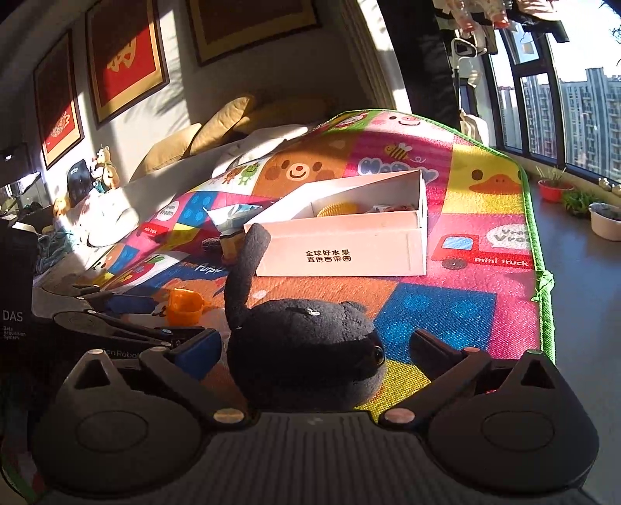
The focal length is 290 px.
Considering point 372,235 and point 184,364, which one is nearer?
point 184,364

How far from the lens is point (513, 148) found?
2688 mm

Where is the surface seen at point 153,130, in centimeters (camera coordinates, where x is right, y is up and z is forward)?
(-97.6, 80.0, 143.1)

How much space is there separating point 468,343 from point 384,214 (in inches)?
5.36

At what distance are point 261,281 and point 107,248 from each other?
4.502 feet

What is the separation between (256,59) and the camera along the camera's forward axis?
1195 mm

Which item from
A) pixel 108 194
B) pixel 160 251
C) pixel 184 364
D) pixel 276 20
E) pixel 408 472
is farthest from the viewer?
pixel 108 194

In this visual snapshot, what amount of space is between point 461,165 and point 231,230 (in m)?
0.42

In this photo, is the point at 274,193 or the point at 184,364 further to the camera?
the point at 274,193

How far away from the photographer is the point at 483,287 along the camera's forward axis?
23.0cm

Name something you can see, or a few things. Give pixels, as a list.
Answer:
- black plush toy (307, 350)

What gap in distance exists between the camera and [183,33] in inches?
45.01

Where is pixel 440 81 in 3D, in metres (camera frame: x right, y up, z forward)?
(0.497, 0.712, 0.900)

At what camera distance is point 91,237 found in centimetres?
130.6

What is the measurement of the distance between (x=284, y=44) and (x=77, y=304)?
1.48 m

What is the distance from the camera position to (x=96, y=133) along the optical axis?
146.8cm

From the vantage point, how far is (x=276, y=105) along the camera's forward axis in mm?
1130

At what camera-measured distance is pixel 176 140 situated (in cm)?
130.0
